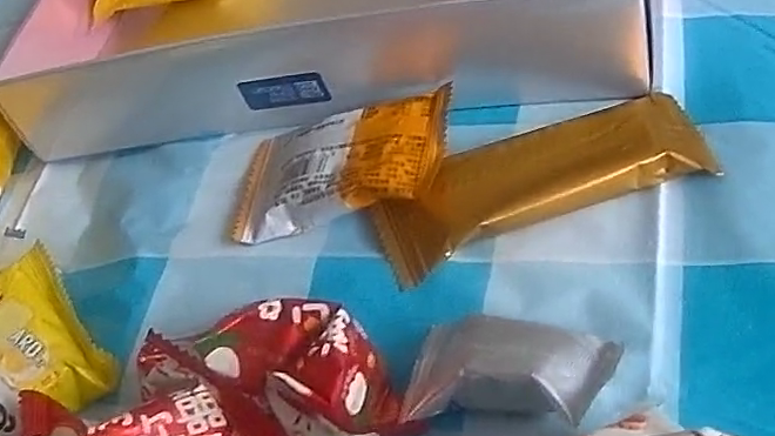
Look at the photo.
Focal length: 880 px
In the horizontal range covered by the orange-white packet at (x=342, y=165) and the silver packet at (x=518, y=364), is the orange-white packet at (x=342, y=165) at the right or left end?
left

To pan the camera from the orange-white packet at (x=342, y=165) toward the gold bar, which way should it not turn, left or right?
left

With the least rotation, the arm should get the gold bar off the edge of the image. Should the camera yaw right or left?
left

Does the silver packet at (x=518, y=364) appear somewhere other than left of the photo's centre?
yes

Turn the image upside down: which of the silver packet at (x=518, y=364) or the orange-white packet at (x=342, y=165) would now appear lower?
the orange-white packet

